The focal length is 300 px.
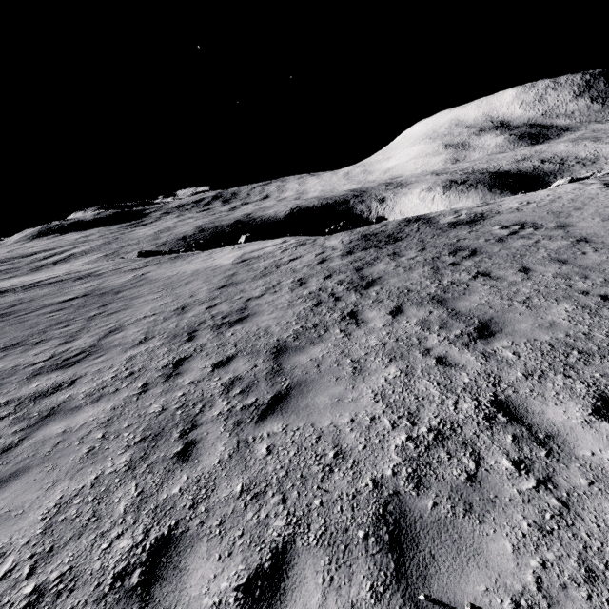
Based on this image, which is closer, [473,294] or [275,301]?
[473,294]

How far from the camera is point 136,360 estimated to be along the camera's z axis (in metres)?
6.93

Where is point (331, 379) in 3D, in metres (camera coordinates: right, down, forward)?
(0.46, 1.26, 5.15)

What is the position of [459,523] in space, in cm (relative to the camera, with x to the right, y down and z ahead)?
(135, 191, 265)

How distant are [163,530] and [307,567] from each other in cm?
149

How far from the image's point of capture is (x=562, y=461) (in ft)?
10.0

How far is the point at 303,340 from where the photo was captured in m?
6.72

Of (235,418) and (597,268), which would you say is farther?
(597,268)

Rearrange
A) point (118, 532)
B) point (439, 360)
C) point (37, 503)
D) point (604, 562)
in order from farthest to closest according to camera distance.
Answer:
point (439, 360), point (37, 503), point (118, 532), point (604, 562)

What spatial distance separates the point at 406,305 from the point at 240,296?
566cm

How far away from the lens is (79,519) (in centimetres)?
323

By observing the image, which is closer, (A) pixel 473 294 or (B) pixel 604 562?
(B) pixel 604 562

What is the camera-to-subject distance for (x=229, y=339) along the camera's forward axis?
23.9ft

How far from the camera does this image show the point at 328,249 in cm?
1527

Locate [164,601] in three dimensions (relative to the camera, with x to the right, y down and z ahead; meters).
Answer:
(-1.11, 2.35, 2.41)

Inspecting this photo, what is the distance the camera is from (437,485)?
303 cm

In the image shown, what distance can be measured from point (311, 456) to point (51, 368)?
705 centimetres

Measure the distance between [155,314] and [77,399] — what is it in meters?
4.65

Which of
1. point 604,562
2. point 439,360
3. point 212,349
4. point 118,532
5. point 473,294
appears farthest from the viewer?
point 473,294

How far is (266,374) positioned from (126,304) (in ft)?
30.3

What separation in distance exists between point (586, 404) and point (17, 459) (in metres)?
7.51

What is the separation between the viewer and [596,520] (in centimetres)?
251

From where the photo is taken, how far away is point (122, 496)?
3434mm
